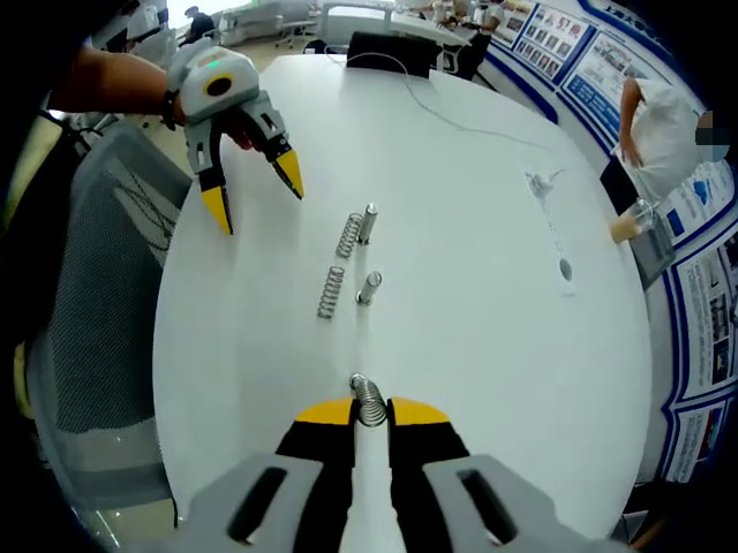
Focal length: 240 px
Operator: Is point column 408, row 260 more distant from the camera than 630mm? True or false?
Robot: False
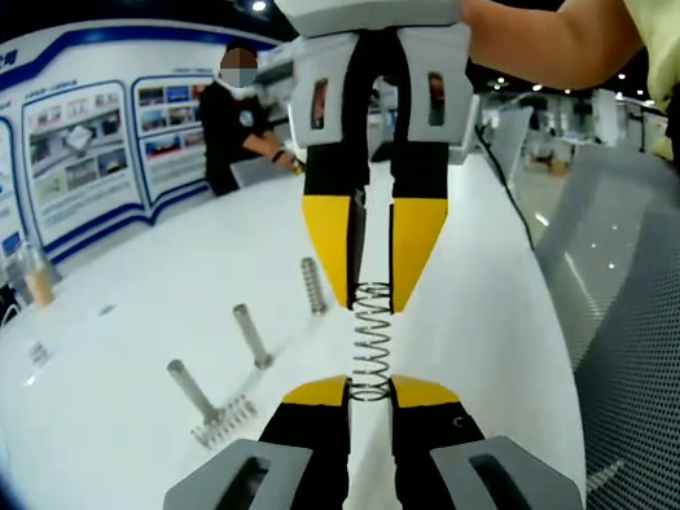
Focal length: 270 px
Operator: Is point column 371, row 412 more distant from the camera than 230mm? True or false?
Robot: False
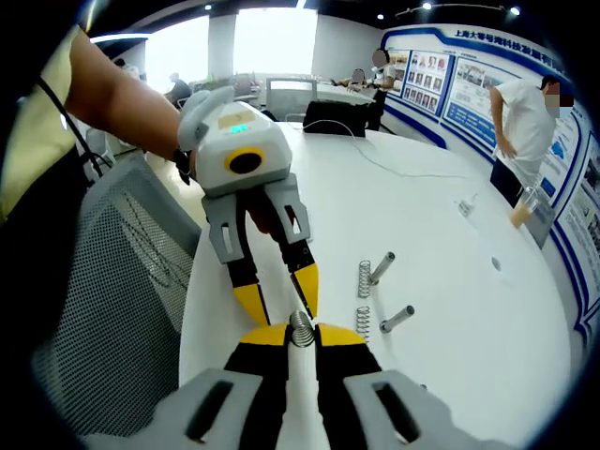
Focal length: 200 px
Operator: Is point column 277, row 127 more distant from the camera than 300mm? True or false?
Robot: False
